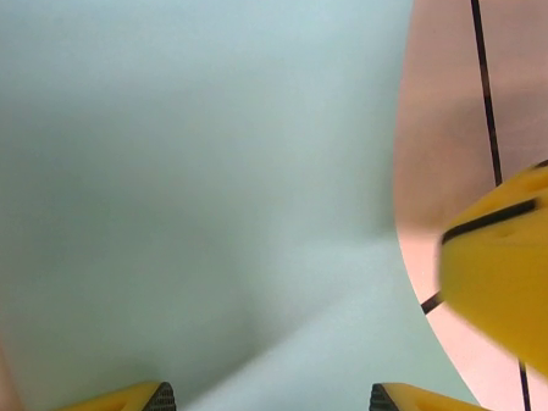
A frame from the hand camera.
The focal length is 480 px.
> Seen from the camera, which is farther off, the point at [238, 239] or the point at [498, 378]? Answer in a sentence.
Between the point at [498, 378] and the point at [238, 239], the one that lies farther from the camera is the point at [498, 378].
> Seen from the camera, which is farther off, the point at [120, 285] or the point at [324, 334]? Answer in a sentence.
Between the point at [324, 334] and the point at [120, 285], the one that lies farther from the camera is the point at [324, 334].
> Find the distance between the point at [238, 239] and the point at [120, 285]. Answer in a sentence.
The point at [238, 239] and the point at [120, 285] are 2.6 centimetres apart.
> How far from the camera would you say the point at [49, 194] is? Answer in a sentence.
The distance between the lens and the point at [49, 194] is 7.9 centimetres.
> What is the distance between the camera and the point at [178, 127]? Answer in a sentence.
The depth at the point at [178, 127] is 9.2 centimetres.
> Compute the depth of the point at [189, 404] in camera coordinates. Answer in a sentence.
Looking through the camera, the point at [189, 404] is about 9.6 centimetres away.
